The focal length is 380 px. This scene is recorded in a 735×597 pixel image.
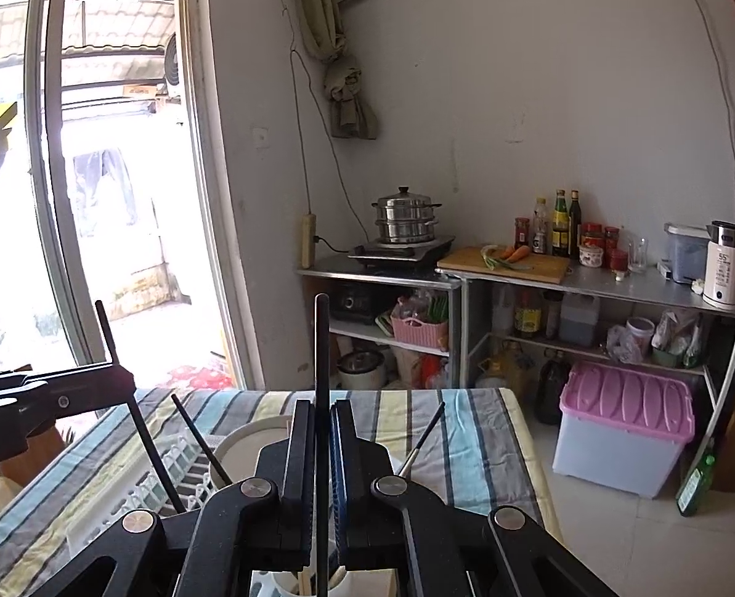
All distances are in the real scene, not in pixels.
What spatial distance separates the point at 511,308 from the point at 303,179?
40.93 inches

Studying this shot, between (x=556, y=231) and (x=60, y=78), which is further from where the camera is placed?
(x=556, y=231)

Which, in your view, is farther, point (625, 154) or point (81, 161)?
point (81, 161)

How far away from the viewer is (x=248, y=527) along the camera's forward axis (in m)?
0.07

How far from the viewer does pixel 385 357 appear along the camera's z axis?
5.892 feet

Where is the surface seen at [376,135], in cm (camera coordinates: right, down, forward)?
(6.0, -80.3, 176.1)

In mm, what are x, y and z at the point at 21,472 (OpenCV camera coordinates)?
(-1086, 554, 732)

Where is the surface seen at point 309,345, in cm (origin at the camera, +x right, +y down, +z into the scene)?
(-27.4, 22.3, 178.7)

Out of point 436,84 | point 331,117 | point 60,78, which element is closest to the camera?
point 60,78

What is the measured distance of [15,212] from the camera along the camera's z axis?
0.81m

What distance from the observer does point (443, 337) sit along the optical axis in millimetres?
1375

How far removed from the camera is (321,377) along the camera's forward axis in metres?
0.11

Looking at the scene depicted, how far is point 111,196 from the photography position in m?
2.39

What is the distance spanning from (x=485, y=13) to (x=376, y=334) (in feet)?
5.01

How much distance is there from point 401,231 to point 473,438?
1100 millimetres

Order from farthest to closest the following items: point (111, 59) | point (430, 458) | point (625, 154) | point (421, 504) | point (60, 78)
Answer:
point (111, 59), point (625, 154), point (60, 78), point (430, 458), point (421, 504)

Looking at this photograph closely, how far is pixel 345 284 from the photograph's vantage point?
5.652 feet

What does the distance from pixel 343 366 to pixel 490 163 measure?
1142 mm

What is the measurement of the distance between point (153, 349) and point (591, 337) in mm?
2815

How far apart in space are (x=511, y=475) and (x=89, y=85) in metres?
3.36

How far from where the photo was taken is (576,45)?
1108mm

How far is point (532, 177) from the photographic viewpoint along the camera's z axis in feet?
4.67
